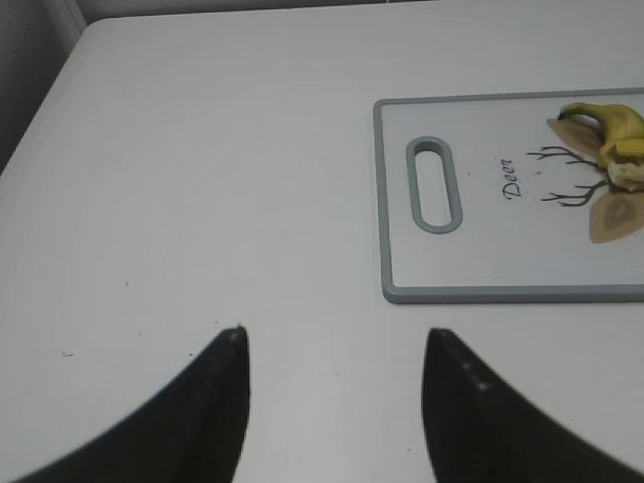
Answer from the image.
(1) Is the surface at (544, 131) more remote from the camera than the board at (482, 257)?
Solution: Yes
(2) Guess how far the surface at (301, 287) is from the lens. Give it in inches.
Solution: 15.5 in
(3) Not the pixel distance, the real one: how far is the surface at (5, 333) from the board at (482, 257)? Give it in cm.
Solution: 36.1 cm
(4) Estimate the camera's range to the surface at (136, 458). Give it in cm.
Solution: 7.0 cm
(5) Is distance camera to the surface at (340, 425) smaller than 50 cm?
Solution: Yes
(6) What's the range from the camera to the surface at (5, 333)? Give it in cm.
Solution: 39.2 cm
